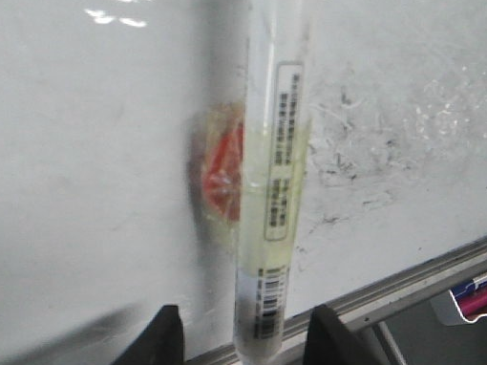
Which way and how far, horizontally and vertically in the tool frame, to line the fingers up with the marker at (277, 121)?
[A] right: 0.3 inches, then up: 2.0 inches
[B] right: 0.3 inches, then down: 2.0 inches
A
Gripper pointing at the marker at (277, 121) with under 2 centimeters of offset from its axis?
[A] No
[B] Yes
A
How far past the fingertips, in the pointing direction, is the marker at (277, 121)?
0.4 inches
